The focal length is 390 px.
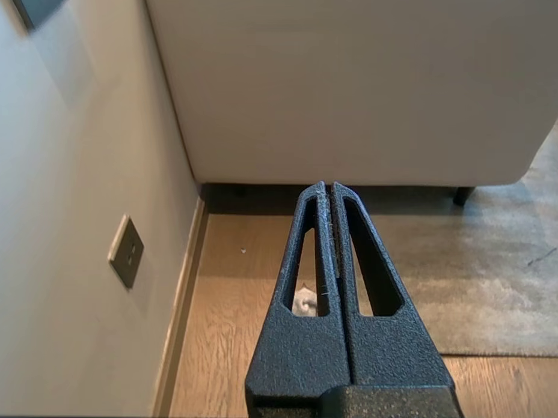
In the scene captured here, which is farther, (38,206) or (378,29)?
(378,29)

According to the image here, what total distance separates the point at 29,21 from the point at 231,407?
0.727 meters

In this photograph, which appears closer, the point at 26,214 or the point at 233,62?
the point at 26,214

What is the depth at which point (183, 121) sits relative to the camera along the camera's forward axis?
86.3cm

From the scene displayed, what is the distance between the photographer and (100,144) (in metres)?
0.529

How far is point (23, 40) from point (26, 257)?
20.5 cm

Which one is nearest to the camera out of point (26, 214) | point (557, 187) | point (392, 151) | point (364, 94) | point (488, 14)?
point (26, 214)

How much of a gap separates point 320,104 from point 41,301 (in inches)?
24.07

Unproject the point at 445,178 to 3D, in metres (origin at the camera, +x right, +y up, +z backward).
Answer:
(0.415, 0.075, -0.969)

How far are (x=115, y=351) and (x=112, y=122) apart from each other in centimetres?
33.0

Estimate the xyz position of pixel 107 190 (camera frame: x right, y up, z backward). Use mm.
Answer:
(-235, 25, -549)

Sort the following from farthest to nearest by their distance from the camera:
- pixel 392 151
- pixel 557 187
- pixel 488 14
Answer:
pixel 557 187 > pixel 392 151 > pixel 488 14

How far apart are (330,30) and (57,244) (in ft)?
1.819

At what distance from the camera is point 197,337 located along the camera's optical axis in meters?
0.893

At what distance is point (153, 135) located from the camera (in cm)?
72.7

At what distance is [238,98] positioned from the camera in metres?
0.815

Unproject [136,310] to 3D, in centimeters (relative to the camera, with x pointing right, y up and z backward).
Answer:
(-23.6, -17.0, -65.8)

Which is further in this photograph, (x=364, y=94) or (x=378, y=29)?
(x=364, y=94)

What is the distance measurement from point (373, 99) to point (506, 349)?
24.55 inches

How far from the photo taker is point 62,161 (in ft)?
1.455

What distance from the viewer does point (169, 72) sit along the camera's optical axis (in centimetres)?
77.8

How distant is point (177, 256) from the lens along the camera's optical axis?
2.944ft

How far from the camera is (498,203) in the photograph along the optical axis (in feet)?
3.689
